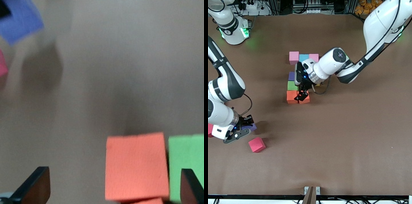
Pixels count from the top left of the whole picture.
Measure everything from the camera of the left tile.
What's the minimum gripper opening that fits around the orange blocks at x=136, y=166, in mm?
About 60 mm across.

